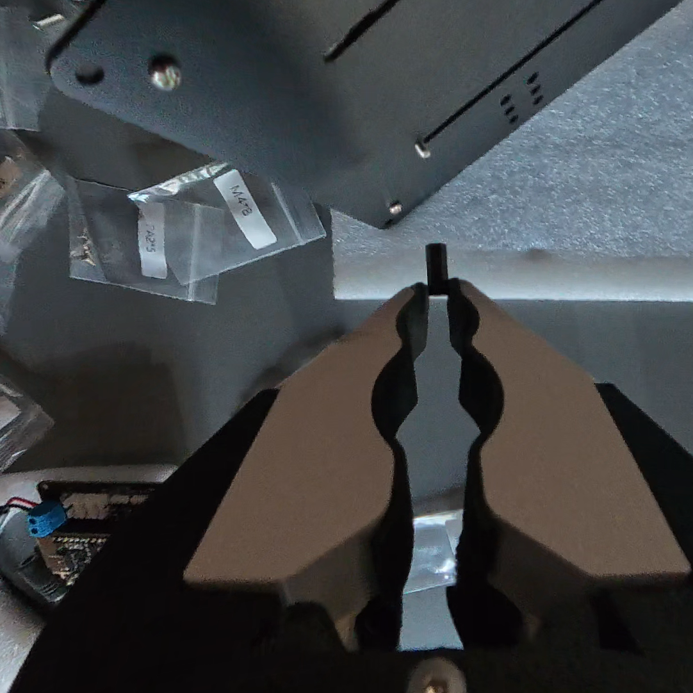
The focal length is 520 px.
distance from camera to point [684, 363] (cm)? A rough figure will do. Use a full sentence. From the viewpoint of this photo, point [684, 363] is 19 cm away.
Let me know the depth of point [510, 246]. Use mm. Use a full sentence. From the viewpoint of this photo, point [510, 246] is 191 mm away.
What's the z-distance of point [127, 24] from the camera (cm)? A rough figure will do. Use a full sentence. The distance from the camera to point [127, 24] is 8 cm.
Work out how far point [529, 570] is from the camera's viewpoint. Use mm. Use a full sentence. The z-distance from the camera to point [529, 570] is 65 mm.
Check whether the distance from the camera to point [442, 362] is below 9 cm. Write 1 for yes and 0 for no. 0
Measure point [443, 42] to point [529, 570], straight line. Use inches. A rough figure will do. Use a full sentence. The distance separating point [443, 42] and point [529, 570] is roughly 4 in.
